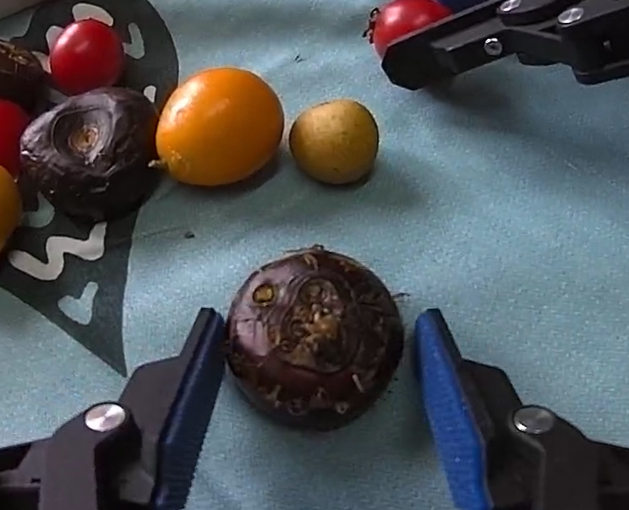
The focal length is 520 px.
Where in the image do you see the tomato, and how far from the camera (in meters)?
(407, 22), 0.157 meters

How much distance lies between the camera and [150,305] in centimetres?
13.8

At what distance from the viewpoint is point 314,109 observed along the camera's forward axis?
0.150 meters

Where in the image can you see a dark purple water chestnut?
(314, 347)

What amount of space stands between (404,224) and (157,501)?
4.27 inches

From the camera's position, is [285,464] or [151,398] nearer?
[151,398]

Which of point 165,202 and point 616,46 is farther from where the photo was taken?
point 165,202

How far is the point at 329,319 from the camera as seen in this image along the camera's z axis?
0.373 ft

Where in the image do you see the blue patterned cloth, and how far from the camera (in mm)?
(572, 244), 143 mm

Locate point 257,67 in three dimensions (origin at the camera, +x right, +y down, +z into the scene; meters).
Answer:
(-0.022, -0.071, 0.189)

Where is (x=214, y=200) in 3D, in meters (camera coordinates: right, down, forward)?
(-0.031, -0.017, 0.159)

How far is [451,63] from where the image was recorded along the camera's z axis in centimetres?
14.8

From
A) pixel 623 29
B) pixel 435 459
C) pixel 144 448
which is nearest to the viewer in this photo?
pixel 144 448

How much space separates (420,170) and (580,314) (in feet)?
0.221

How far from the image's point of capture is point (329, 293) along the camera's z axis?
0.117m

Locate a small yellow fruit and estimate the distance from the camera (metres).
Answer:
[333,140], 0.145 metres

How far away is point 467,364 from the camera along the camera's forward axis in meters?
0.097

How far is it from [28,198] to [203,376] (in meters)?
0.106

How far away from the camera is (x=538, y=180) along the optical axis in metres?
0.157

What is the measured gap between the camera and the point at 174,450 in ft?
0.253

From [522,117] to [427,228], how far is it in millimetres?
61
